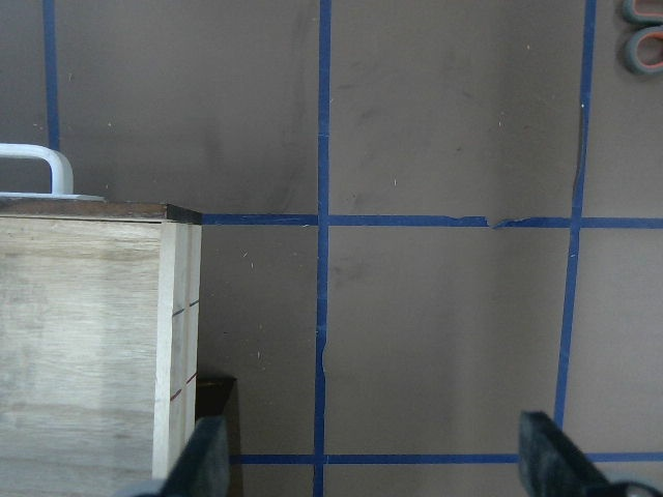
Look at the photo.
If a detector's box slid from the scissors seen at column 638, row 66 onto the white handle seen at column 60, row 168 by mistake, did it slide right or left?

left

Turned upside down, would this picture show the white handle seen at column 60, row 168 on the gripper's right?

yes

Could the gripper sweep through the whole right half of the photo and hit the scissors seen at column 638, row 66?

yes

